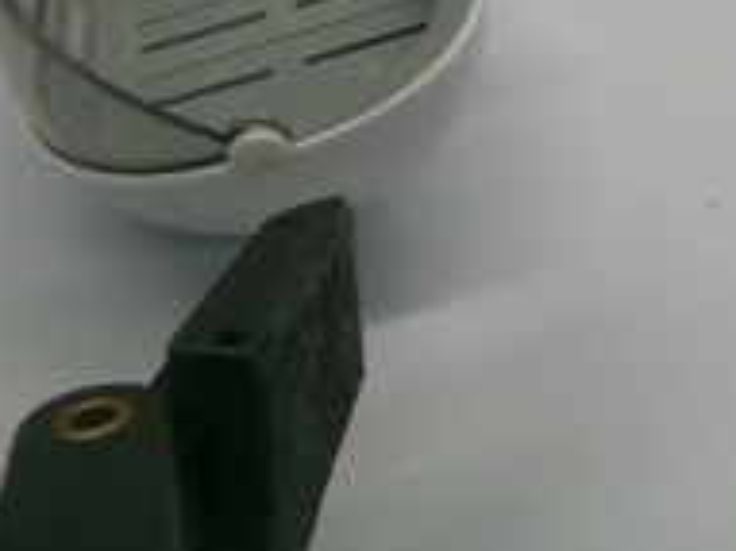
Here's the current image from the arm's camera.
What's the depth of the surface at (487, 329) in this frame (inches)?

Roughly 6.7 inches

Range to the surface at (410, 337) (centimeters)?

Roughly 16.8 centimeters

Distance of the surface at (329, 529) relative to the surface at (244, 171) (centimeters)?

Roughly 6.3 centimeters

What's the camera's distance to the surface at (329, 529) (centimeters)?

Roughly 14.9 centimeters

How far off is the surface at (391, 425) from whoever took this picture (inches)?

Roughly 6.2 inches

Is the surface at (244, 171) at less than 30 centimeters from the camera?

Yes

